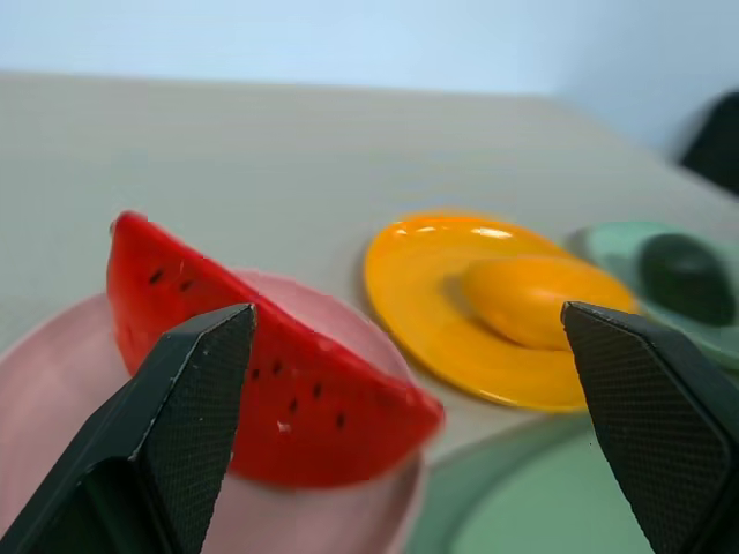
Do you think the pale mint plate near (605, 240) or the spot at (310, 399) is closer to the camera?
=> the spot at (310, 399)
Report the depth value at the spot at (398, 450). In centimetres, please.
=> approximately 16.9 cm
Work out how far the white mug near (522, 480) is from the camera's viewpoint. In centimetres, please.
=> not in the image
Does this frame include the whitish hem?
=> no
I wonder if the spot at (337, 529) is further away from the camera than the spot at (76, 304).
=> no
